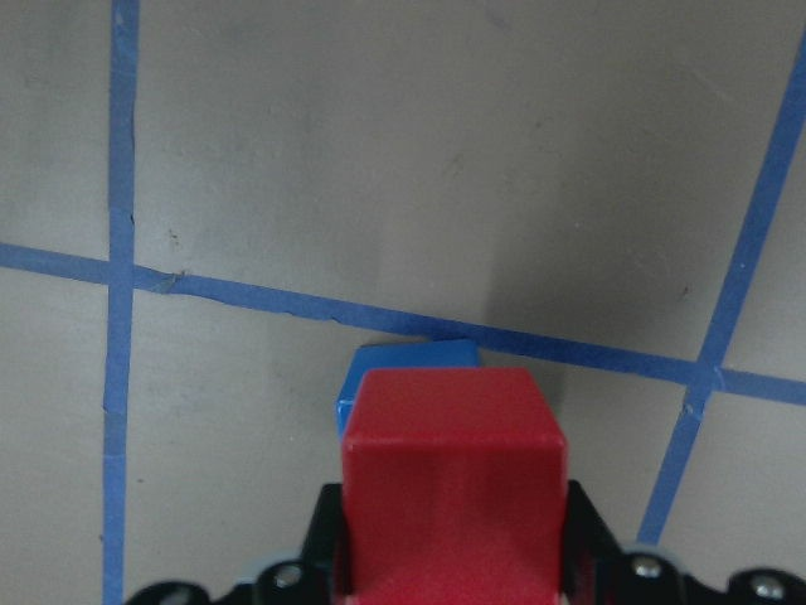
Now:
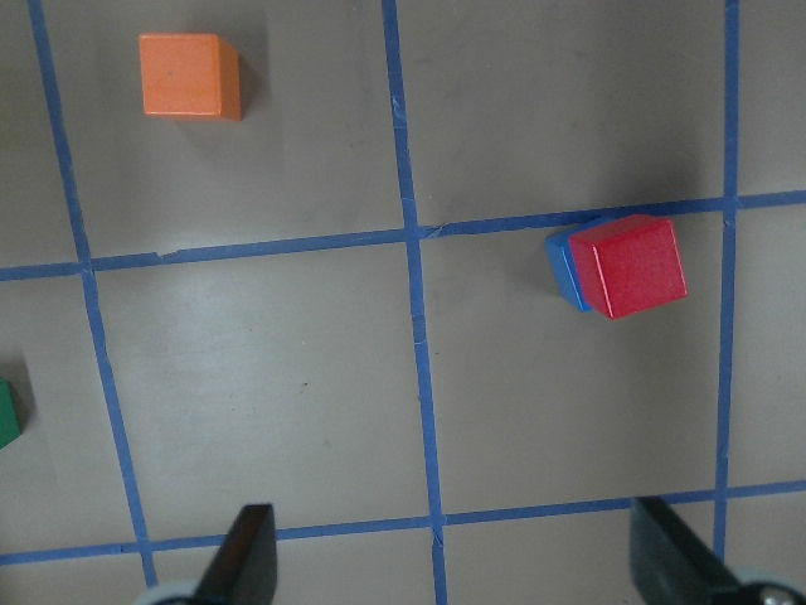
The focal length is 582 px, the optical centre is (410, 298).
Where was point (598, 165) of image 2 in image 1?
[483, 247]
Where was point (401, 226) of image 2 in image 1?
[102, 256]
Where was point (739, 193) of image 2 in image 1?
[727, 364]
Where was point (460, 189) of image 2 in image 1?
[219, 219]
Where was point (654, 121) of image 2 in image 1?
[607, 194]
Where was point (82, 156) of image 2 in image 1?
out of view
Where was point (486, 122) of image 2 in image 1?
[289, 109]
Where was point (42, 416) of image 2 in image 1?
out of view
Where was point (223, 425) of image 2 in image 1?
out of view
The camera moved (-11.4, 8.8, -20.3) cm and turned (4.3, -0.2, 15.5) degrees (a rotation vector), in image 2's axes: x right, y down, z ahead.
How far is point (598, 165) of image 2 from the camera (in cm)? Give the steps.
Same point in image 1: (483, 247)
Lens distortion: small
With the camera's turn undone = (483, 247) rotated by (-4.3, 0.2, -15.5) degrees = (474, 272)
Shift in x = 474 - 598 = -124 px
Pixels from centre = 474 - 410 = 64 px
Depth = (focal length * move right - pixels from centre * move ahead) / shift = (582 * (-11.4) - 64 * (-20.3)) / (-124) = (-6634.8 - (-1299.2)) / (-124) = -5335.6 / (-124) = 43.0 cm
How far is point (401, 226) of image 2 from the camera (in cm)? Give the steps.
Same point in image 1: (102, 256)
Lens distortion: small
With the camera's turn undone = (102, 256) rotated by (-4.3, 0.2, -15.5) degrees = (110, 383)
Shift in x = 110 - 401 = -291 px
Pixels from centre = 110 - 410 = -300 px
Depth = (focal length * move right - pixels from centre * move ahead) / shift = (582 * (-11.4) - (-300) * (-20.3)) / (-291) = (-6634.8 - 6090) / (-291) = -12724.8 / (-291) = 43.7 cm
